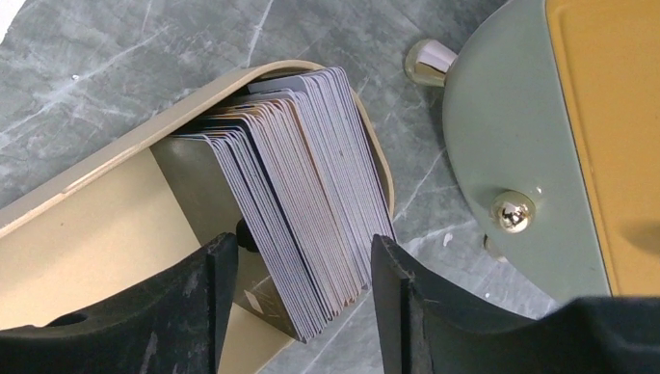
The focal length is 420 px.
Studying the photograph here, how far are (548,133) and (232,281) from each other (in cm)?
14.5

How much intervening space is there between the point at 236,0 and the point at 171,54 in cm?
3.8

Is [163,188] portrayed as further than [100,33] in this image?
Yes

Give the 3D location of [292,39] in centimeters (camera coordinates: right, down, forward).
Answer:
(-1.8, -7.0, 19.9)

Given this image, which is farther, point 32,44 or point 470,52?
point 470,52

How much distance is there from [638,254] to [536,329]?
0.642 ft

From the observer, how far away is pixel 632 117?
15.4cm

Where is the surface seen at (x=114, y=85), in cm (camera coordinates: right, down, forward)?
(-8.4, -3.9, 15.9)

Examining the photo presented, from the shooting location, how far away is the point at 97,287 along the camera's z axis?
0.17 m

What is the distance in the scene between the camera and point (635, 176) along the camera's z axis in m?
0.17

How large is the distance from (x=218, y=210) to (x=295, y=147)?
3.7 centimetres

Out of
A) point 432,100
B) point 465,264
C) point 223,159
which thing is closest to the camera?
point 223,159

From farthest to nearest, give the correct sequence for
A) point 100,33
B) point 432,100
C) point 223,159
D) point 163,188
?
point 432,100 > point 163,188 > point 100,33 > point 223,159

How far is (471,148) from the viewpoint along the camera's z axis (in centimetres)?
22.5

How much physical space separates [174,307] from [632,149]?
171mm

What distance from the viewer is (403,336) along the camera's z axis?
0.311ft

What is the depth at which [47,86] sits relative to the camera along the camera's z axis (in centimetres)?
14.7

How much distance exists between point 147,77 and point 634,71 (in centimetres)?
17.8

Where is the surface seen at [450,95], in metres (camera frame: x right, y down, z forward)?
(0.060, -0.045, 0.210)

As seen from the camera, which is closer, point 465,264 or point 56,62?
point 56,62

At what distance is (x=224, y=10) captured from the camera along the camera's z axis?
17.9 cm

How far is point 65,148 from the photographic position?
15.3 centimetres

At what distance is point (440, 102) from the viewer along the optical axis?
0.26 metres
